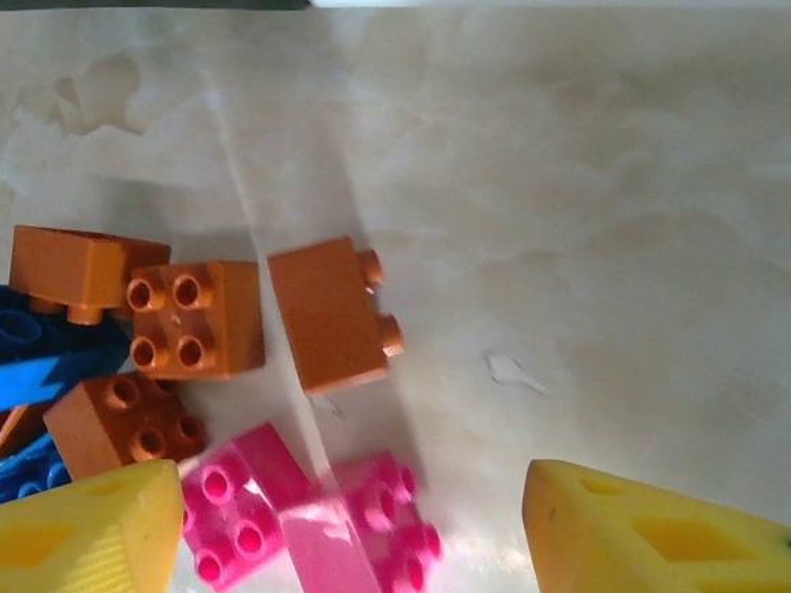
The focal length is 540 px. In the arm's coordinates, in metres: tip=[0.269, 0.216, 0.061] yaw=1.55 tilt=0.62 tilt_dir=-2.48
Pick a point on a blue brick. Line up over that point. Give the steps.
Blue brick: pixel (6, 346)
Spot straight below the gripper: (434, 421)
Offset right in the image: about -0.107 m
Offset up in the image: about 0.019 m
Image right, in the arm's axes = (cos(yaw), sin(yaw)) = (cos(1.55), sin(1.55)) = (0.021, 1.000)
Image up, in the arm's axes = (-sin(yaw), cos(yaw)) = (-1.000, 0.021)
Move = offset right * image right + offset up * image up = -0.107 * (0.021, 1.000) + 0.019 * (-1.000, 0.021) = (-0.021, -0.107) m
Goal = tip + move = (0.269, 0.216) + (-0.021, -0.107) = (0.248, 0.109) m
Length of the move = sqrt((-0.021)^2 + (-0.107)^2) = 0.109 m
Lined up before moving (within 0.02 m)? 0.109 >= 0.02, so no
